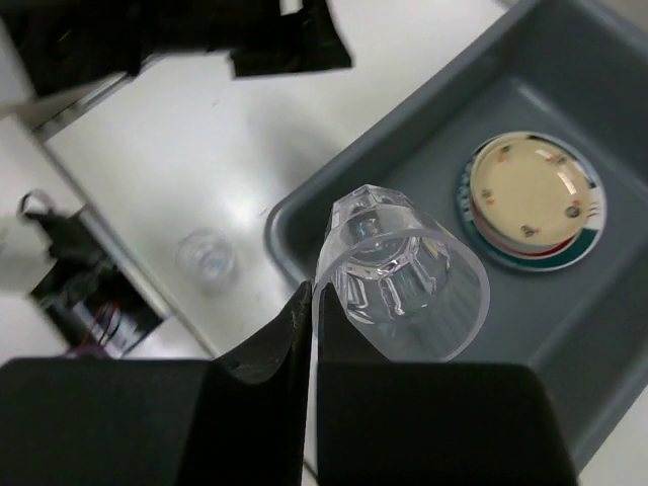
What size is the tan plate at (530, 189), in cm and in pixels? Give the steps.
Physical size ≈ 16.1 cm
Opposite edges: (496, 140), (563, 240)
Apparent size = √((563 - 496)² + (240 - 140)²) = 120 px
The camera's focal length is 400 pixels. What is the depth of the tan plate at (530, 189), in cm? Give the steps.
Depth = focal length × physical size / apparent size = 400 × 16.1 / 120 = 53.7 cm
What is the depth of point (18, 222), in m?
0.38
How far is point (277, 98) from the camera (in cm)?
60.4
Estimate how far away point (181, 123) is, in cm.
59.0
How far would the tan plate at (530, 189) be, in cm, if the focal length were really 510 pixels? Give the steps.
Depth = focal length × physical size / apparent size = 510 × 16.1 / 120 = 68.4 cm
